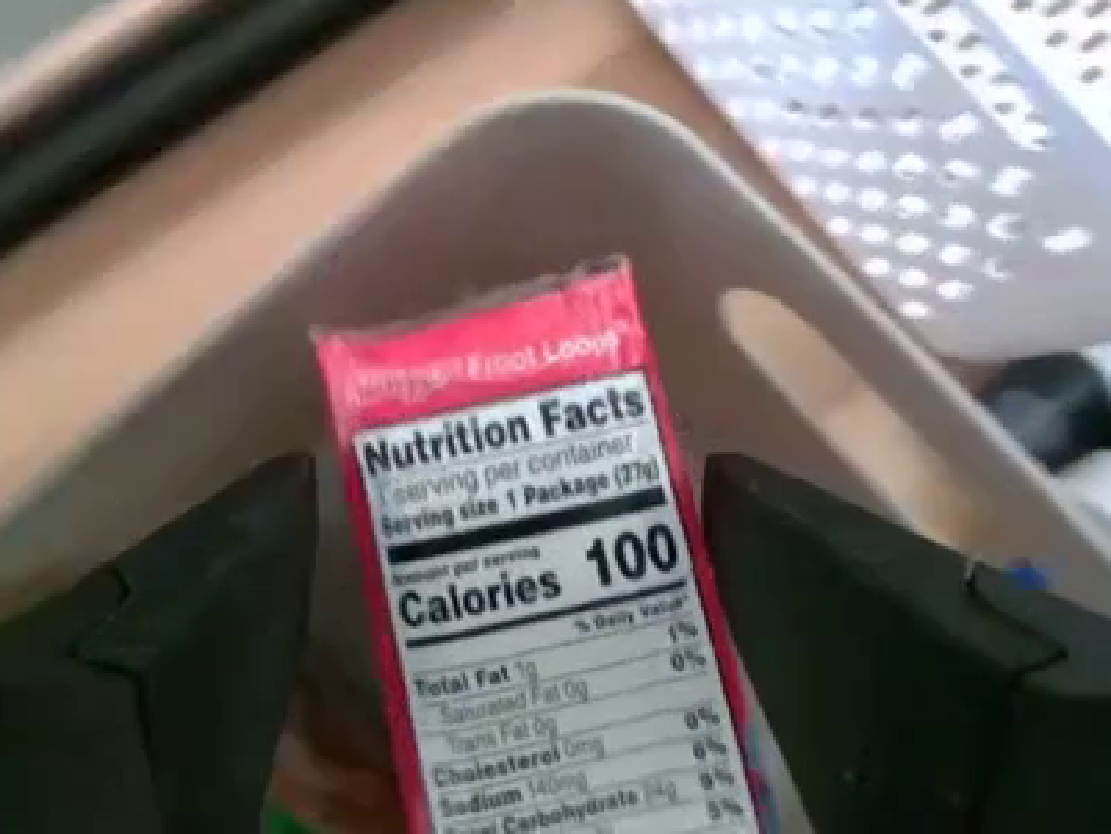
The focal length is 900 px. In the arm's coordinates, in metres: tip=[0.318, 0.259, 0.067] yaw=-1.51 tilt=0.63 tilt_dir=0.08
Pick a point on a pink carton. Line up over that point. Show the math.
Pink carton: at (533, 547)
Where the gripper would land: (516, 499)
Error right in the picture ≈ 0.001 m
Error up in the picture ≈ -0.006 m
Picture right, in the arm's axes = (cos(yaw), sin(yaw)) = (cos(-1.51), sin(-1.51)) = (0.061, -0.998)
Picture up, in the arm's axes = (-sin(yaw), cos(yaw)) = (0.998, 0.061)
Move = error right × picture right + error up × picture up = 0.001 × (0.061, -0.998) + (-0.006) × (0.998, 0.061) = (-0.006, -0.001) m
Goal = tip + move = (0.318, 0.259) + (-0.006, -0.001) = (0.312, 0.258) m
Distance to move = √((-0.006)² + (-0.001)²) = 0.006 m
Lined up before moving (within 0.02 m)? 0.006 < 0.02, so yes
